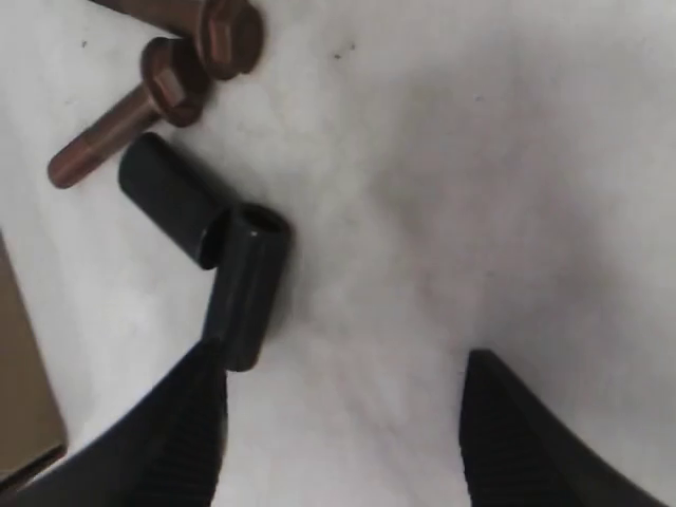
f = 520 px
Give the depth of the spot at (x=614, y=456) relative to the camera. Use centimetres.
11.9 centimetres
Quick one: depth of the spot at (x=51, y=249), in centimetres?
17.3 centimetres
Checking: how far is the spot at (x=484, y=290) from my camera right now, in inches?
4.8 inches
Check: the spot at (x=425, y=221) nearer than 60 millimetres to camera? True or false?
false
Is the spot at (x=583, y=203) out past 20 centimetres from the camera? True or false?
false
